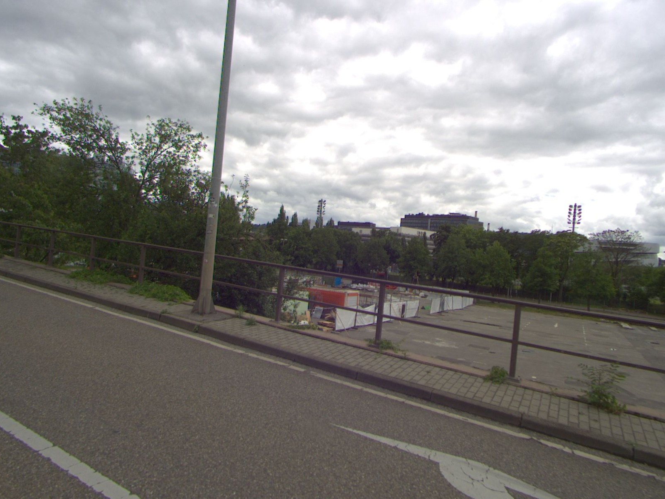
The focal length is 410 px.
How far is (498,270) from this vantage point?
72831 mm

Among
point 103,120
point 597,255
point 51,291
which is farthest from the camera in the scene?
point 597,255

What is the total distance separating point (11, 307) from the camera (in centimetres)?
719

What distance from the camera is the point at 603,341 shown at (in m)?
40.2

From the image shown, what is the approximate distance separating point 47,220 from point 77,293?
1269 cm

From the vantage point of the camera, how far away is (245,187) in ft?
42.9

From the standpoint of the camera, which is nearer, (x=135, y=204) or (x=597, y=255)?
(x=135, y=204)

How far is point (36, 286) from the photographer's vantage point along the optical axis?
974 cm

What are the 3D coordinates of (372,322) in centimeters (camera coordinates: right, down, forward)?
(369, 640, 3722)

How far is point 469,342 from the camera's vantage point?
109ft

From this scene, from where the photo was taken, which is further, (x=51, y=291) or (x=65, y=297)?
(x=51, y=291)

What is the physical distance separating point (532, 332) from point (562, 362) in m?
14.5

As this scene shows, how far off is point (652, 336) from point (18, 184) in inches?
2424

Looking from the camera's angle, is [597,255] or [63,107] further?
[597,255]

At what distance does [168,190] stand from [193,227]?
1213mm

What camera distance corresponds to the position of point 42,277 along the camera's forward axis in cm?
1030

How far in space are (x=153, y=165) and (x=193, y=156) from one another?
2009mm

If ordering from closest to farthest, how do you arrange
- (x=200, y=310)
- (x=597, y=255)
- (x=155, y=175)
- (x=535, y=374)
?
1. (x=200, y=310)
2. (x=155, y=175)
3. (x=535, y=374)
4. (x=597, y=255)

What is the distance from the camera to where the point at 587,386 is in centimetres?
2247

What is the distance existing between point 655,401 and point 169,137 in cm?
2586

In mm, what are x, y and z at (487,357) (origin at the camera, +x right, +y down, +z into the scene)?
(10822, 7241, 27852)

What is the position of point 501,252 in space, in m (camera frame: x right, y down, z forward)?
(31.59, 0.54, 75.23)

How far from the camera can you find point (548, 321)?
177 ft
